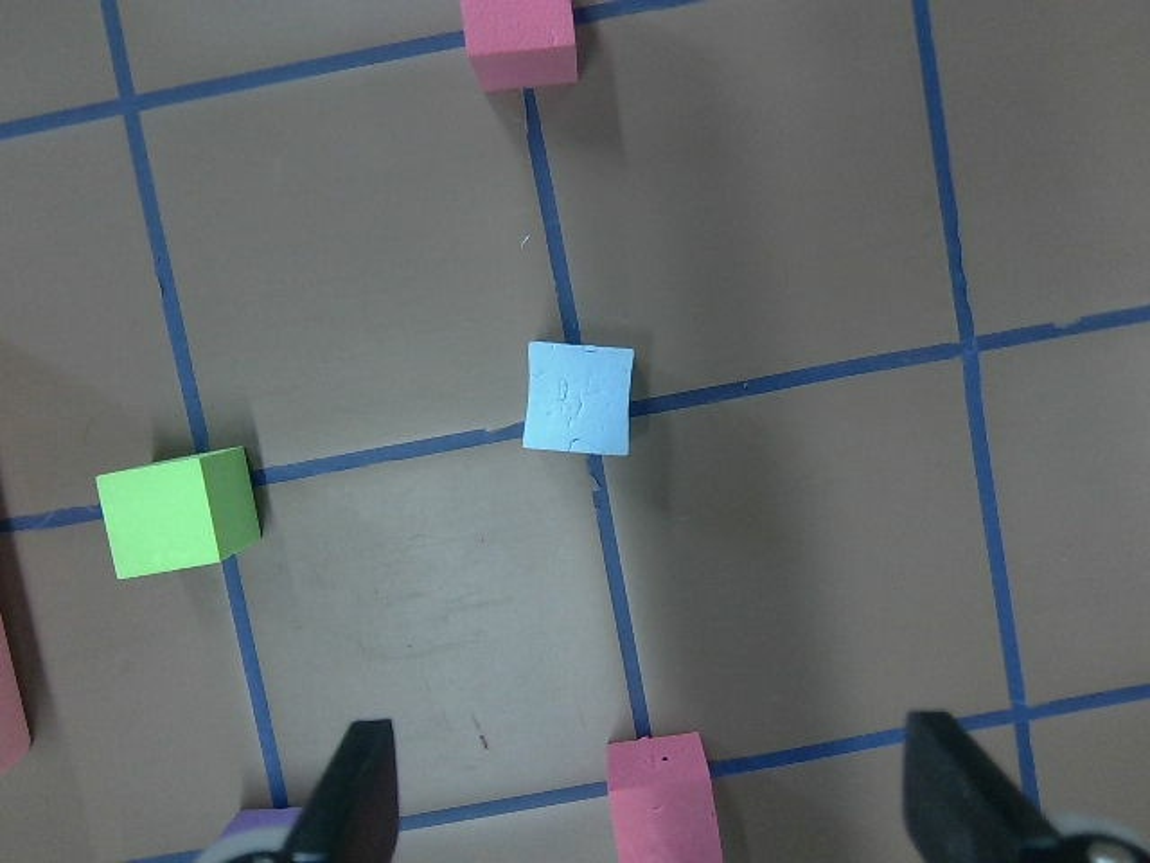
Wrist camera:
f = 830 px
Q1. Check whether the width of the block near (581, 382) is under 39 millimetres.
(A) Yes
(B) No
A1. B

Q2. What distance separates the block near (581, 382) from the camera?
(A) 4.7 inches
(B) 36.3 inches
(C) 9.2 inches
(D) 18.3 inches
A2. D

